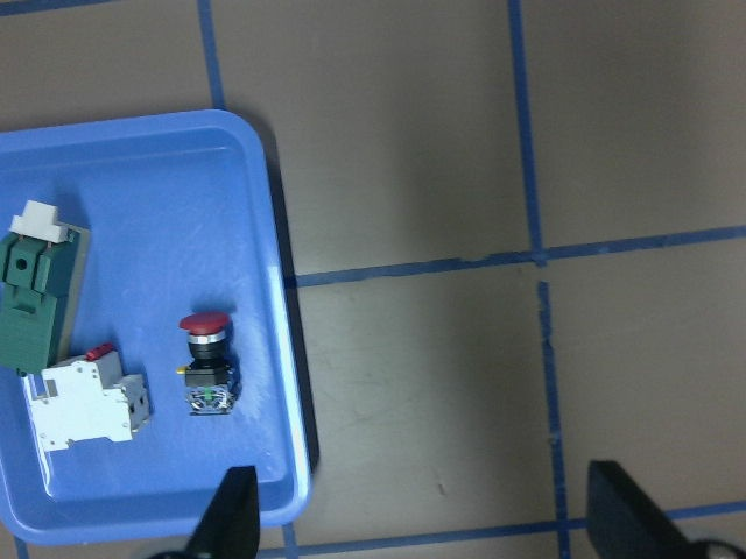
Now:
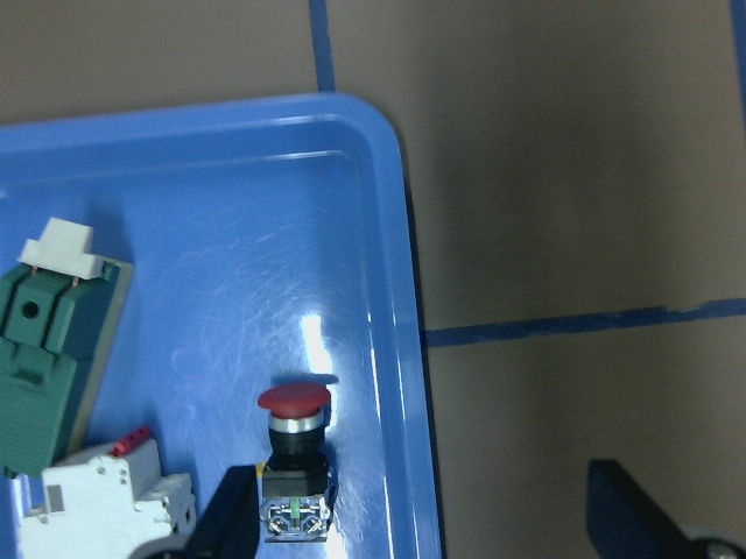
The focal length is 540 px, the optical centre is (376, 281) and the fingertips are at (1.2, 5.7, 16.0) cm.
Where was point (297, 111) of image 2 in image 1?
[191, 122]
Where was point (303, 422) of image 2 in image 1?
[210, 337]
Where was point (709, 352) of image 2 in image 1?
[490, 289]
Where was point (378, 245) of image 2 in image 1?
[253, 217]
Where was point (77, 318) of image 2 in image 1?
[53, 269]
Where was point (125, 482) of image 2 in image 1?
[95, 377]
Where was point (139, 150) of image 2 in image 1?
[85, 150]
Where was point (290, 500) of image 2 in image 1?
[204, 389]
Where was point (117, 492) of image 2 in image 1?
[91, 383]
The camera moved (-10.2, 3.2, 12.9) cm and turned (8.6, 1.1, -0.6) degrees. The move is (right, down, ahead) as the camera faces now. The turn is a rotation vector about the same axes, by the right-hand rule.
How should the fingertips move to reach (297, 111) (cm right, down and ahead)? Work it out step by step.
Match in image 1: (191, 122)
Lens distortion: small
With the camera's turn undone = (191, 122) rotated by (-8.6, -1.1, 0.6) degrees = (187, 204)
Shift in x = 187 - 297 = -110 px
Pixels from centre = 187 - 376 = -189 px
Depth = (focal length × move right - pixels from centre × move ahead) / shift = (540 × (-10.2) - (-189) × 12.9) / (-110) = (-5508 - (-2438.1)) / (-110) = -3069.9 / (-110) = 27.9 cm
Right of the camera = (x - centre x) × depth / focal length = (297 - 376) × 27.9 / 540 = -4.1 cm
Down from the camera = (y - centre y) × depth / focal length = (111 - 281) × 27.9 / 540 = -8.8 cm
From the fingertips = (right, down, depth) - fingertips = (-4.1, -8.8, 27.9) - (1.2, 5.7, 16.0) = (-5.3, -14.5, 11.9) cm
Is that point where the fingertips would close? no
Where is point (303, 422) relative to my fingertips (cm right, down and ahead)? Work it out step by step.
Match in image 1: (210, 337)
Lens distortion: small
With the camera's turn undone = (210, 337) rotated by (-8.6, -1.1, 0.6) degrees = (193, 420)
Shift in x = 193 - 303 = -110 px
Pixels from centre = 193 - 376 = -183 px
Depth = (focal length × move right - pixels from centre × move ahead) / shift = (540 × (-10.2) - (-183) × 12.9) / (-110) = (-5508 - (-2360.7)) / (-110) = -3147.3 / (-110) = 28.6 cm
Right of the camera = (x - centre x) × depth / focal length = (303 - 376) × 28.6 / 540 = -3.9 cm
Down from the camera = (y - centre y) × depth / focal length = (422 - 281) × 28.6 / 540 = 7.5 cm
From the fingertips = (right, down, depth) - fingertips = (-3.9, 7.5, 28.6) - (1.2, 5.7, 16.0) = (-5.1, 1.8, 12.6) cm
Is that point where the fingertips would close? no
